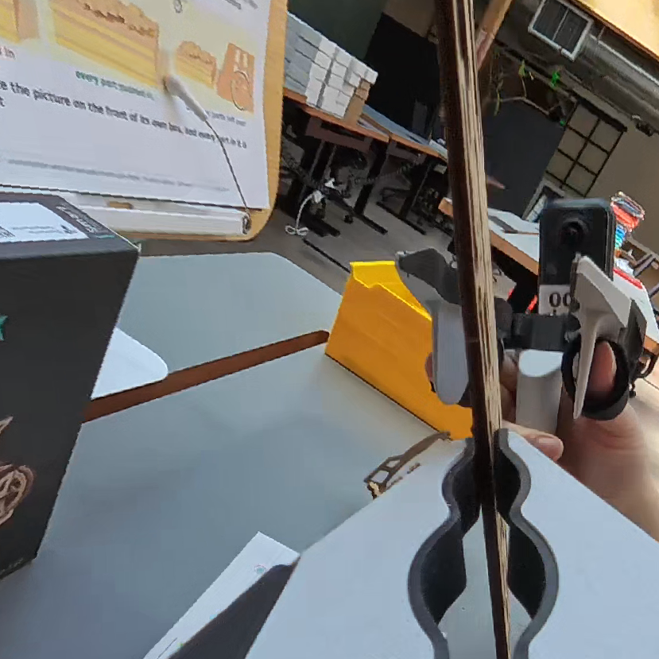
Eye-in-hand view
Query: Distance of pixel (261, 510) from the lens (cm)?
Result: Pixel (261, 510) sits 44.7 centimeters from the camera.
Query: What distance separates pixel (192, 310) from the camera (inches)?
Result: The z-distance from the camera to pixel (192, 310) is 27.6 inches.
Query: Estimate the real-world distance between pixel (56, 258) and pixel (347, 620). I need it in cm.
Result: The direct distance between pixel (56, 258) and pixel (347, 620) works out to 19.7 centimeters.
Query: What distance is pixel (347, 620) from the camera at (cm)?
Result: The z-distance from the camera to pixel (347, 620) is 8.1 centimeters.
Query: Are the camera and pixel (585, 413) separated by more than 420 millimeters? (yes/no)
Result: No
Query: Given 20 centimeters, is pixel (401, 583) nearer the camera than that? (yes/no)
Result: Yes
